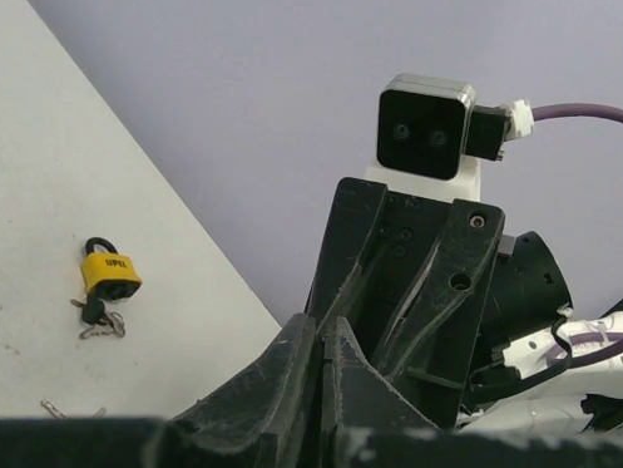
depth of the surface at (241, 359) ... 65 centimetres
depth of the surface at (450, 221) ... 23 centimetres
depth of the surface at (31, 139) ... 57 centimetres
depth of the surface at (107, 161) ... 66 centimetres
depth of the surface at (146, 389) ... 50 centimetres
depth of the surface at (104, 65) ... 77 centimetres
